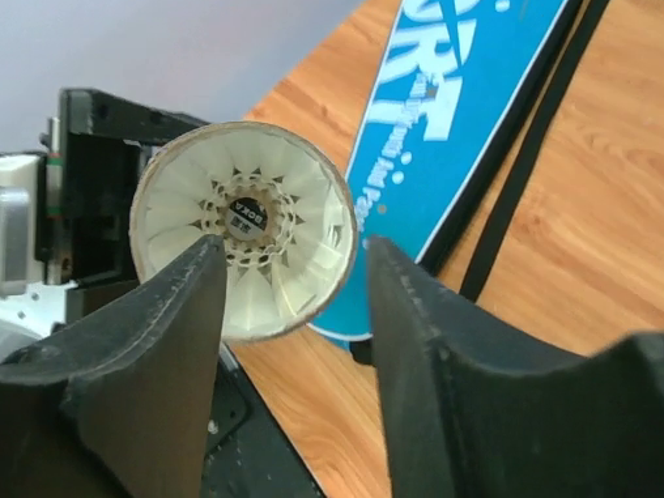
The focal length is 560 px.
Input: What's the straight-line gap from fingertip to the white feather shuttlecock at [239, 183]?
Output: 33 millimeters in a straight line.
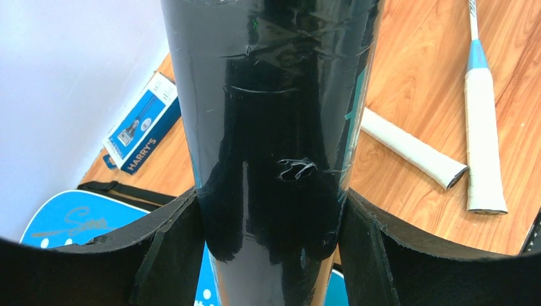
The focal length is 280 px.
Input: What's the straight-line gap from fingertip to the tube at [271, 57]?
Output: 88 millimeters in a straight line.
